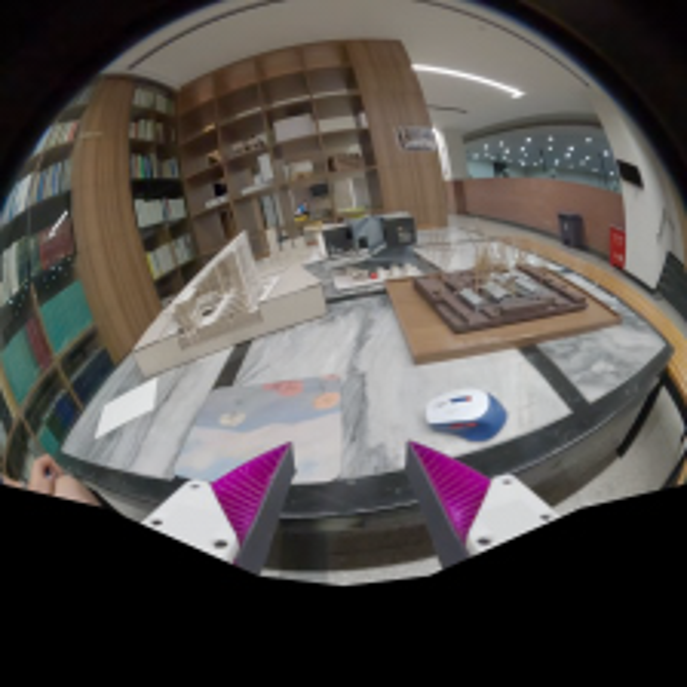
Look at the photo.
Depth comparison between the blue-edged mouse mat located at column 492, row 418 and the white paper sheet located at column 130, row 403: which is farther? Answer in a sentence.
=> Of the two, the blue-edged mouse mat located at column 492, row 418 and the white paper sheet located at column 130, row 403, the farther is the white paper sheet.
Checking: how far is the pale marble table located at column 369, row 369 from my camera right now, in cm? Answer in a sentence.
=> The distance between the lens and the pale marble table located at column 369, row 369 is 45.8 cm.
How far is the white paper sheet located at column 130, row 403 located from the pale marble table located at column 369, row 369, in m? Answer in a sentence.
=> The 3D distance between the white paper sheet located at column 130, row 403 and the pale marble table located at column 369, row 369 comes to 0.569 m.
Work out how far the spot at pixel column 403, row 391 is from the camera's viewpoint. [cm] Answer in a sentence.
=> Relative to the camera, the spot at pixel column 403, row 391 sits at a depth of 39.5 cm.
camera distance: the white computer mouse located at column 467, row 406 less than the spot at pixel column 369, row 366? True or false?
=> true
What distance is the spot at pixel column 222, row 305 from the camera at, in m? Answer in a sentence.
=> Measured from the camera, the spot at pixel column 222, row 305 is 0.627 m away.
